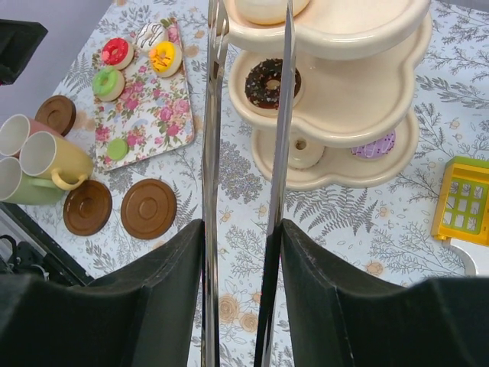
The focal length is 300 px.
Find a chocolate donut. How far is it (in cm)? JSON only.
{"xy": [262, 87], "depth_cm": 34.4}
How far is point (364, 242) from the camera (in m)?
0.428
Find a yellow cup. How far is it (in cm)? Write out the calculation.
Location: (50, 157)
Endpoints: (49, 178), (65, 140)
Span in the image = √((65 - 49)² + (178 - 140)²) = 41 px
Real span ≈ 7.5 cm
Depth = focal length × real span / span in the image = 300 × 7.5 / 41 = 54.9 cm
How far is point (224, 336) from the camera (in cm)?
45.6
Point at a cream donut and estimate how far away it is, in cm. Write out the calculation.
Location: (151, 34)
Endpoints: (136, 45), (163, 27)
Span in the image = √((163 - 136)² + (45 - 27)²) = 32 px
Real span ≈ 6.6 cm
Depth = focal length × real span / span in the image = 300 × 6.6 / 32 = 61.9 cm
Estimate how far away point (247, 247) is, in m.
0.476
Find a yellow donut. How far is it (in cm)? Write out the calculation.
Location: (165, 56)
Endpoints: (154, 70), (178, 46)
Span in the image = √((178 - 154)² + (70 - 46)²) = 34 px
Real span ≈ 6.5 cm
Depth = focal length × real span / span in the image = 300 × 6.5 / 34 = 57.4 cm
